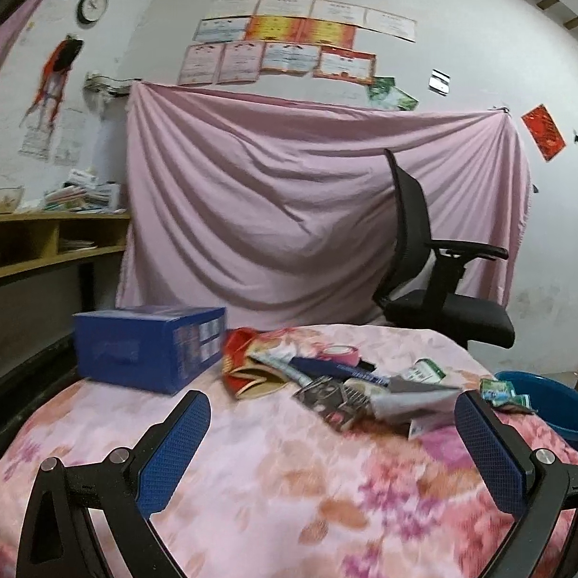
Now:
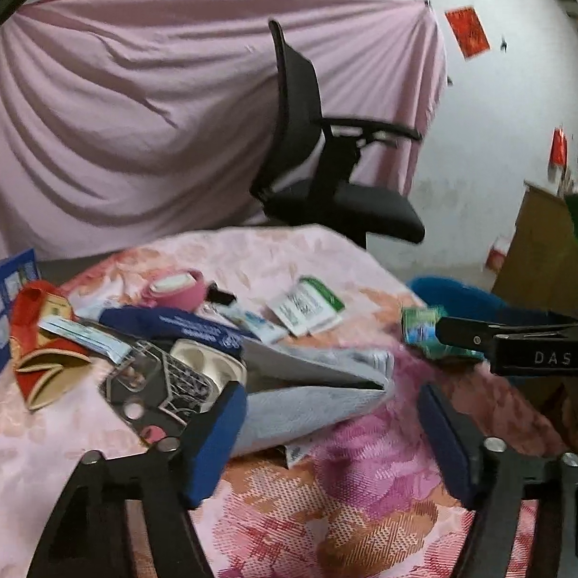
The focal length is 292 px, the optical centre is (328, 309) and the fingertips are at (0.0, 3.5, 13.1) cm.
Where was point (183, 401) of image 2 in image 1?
[353, 404]
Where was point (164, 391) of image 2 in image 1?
[341, 399]
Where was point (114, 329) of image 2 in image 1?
[301, 369]
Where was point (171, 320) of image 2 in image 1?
[344, 368]
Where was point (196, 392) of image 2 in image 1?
[361, 401]
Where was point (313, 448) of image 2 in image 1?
[422, 434]
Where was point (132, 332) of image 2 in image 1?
[314, 372]
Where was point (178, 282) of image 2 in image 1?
[343, 351]
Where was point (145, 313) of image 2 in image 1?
[323, 363]
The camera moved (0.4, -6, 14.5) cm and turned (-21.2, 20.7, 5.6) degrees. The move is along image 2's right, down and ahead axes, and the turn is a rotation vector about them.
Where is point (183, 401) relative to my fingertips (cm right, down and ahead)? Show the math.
In image 1: (353, 404)
Lens distortion: large, but it mostly cancels out here
Without the rotation = (353, 404) rotated by (21.2, -20.7, -5.6) degrees = (249, 295)
Parallax in y = 295 - 401 = -106 px
Pixels from centre = 295 - 309 = -14 px
Depth = (focal length × move down - pixels from centre × move ahead) / parallax = (292 × (-6) - (-14) × 14.5) / (-106) = (-1752 - (-203)) / (-106) = -1549 / (-106) = 14.6 cm
Right of the camera ≈ -8.3 cm
Down from the camera ≈ 5.2 cm
From the fingertips = (right, down, depth) - fingertips = (-8.3, 5.2, 14.6) - (0.0, 3.5, 13.1) = (-8.3, 1.7, 1.5) cm
Between the fingers? no
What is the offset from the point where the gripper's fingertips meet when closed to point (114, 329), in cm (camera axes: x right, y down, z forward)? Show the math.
In image 1: (301, 369)
Lens distortion: too large to triangulate
Depth ≈ 17.2 cm
Right of the camera ≈ -15.8 cm
Down from the camera ≈ 1.5 cm
From the fingertips = (right, down, depth) - fingertips = (-15.8, 1.5, 17.2) - (0.0, 3.5, 13.1) = (-15.8, -2.0, 4.1) cm
Between the fingers? no
